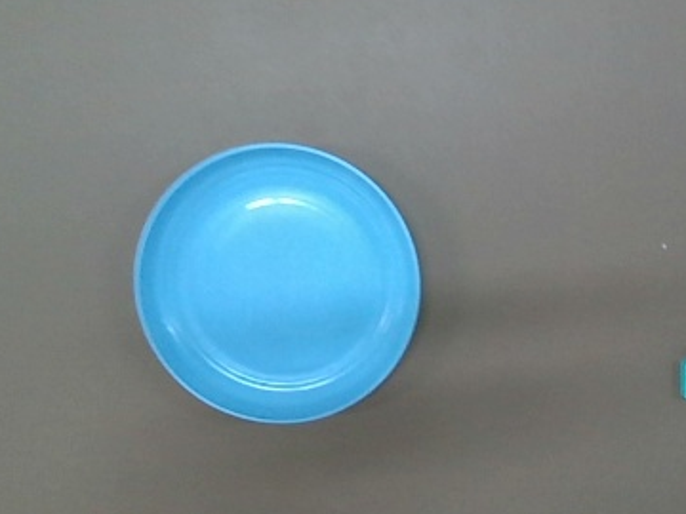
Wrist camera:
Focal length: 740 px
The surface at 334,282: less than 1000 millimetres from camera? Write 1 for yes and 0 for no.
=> 1
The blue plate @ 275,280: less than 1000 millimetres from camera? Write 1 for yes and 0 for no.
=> 1
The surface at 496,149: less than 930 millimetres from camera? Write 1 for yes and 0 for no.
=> 1
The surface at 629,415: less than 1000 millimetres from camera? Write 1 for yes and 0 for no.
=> 1
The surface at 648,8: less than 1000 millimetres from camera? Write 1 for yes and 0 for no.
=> 1
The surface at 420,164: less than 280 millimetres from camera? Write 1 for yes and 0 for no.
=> 0
